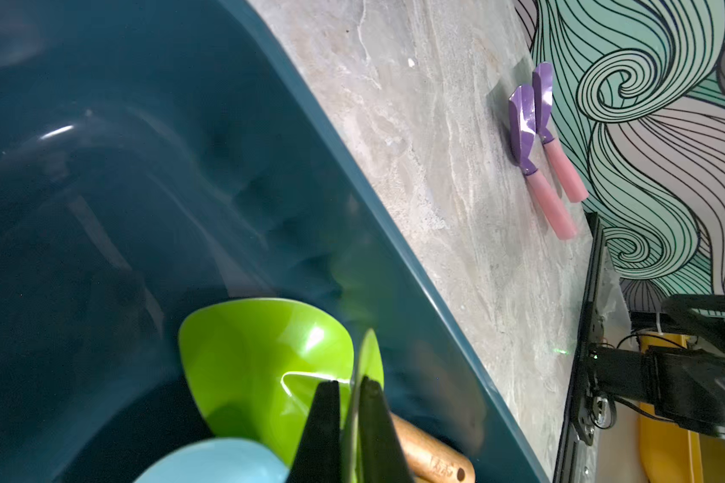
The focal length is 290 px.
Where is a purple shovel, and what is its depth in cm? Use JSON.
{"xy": [521, 102], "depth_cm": 33.8}
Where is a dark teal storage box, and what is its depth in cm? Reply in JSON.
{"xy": [153, 182], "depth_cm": 11.5}
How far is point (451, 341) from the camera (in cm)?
12.9
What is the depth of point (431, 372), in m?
0.152
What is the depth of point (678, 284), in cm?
59.4
